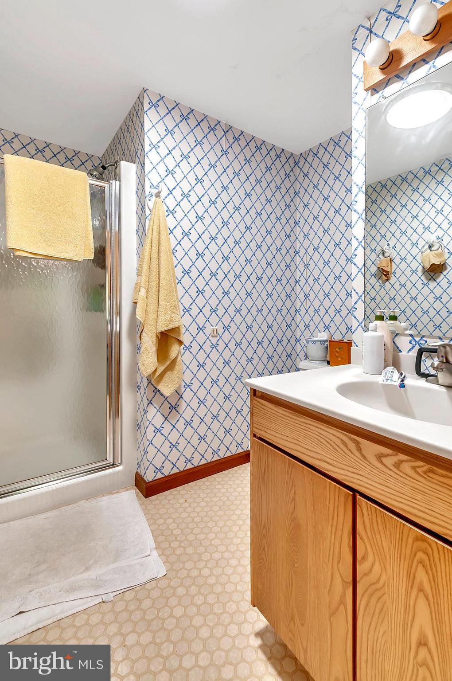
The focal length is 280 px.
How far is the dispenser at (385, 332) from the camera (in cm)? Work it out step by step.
Edge pixels: (378, 310), (392, 365)
True span ≈ 21.5 cm
Span in pixels = √((392 - 378)² + (365 - 310)²) = 57 px
Distance = focal length · true span / span in pixels = 280 · 21.5 / 57 = 105.6 cm
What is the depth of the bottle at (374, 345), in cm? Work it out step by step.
Edge pixels: (373, 322), (373, 375)
True span ≈ 18.9 cm
Span in pixels = 375 - 322 = 53 px
Distance = focal length · true span / span in pixels = 280 · 18.9 / 53 = 99.8 cm
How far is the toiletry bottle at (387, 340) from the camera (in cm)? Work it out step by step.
Edge pixels: (378, 310), (391, 366)
True span ≈ 21.6 cm
Span in pixels = √((391 - 378)² + (366 - 310)²) = 57 px
Distance = focal length · true span / span in pixels = 280 · 21.6 / 57 = 106.1 cm
